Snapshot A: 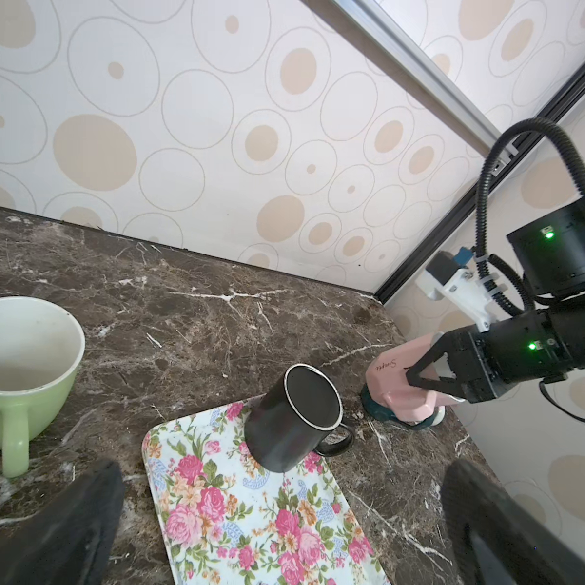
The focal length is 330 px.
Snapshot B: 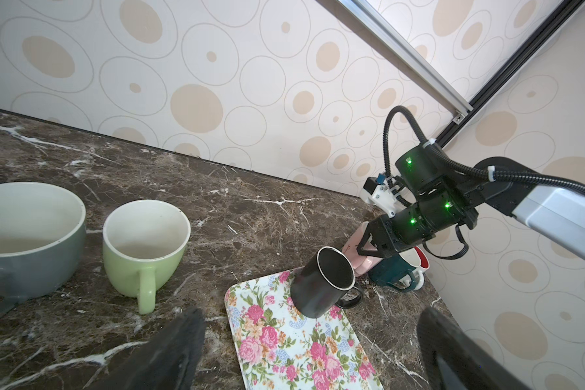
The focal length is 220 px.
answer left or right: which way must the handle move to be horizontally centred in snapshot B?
right
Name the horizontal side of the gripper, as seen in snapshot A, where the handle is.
left
